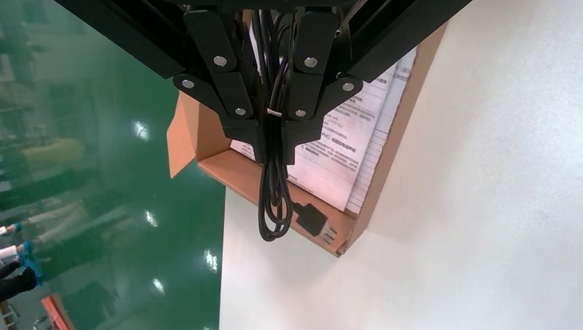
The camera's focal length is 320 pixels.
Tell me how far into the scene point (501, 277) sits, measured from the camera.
Its depth is about 244 mm.
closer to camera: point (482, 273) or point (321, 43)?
Point (321, 43), by the look of it.
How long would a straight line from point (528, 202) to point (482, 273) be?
I'd say 68 mm.
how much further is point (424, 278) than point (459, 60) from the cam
64 mm.
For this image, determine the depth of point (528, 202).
That's 219 mm.
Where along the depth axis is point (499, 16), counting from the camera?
Roughly 195 mm.
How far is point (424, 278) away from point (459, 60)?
Approximately 181 mm.
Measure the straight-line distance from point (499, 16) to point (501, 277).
Around 188 mm, point to point.
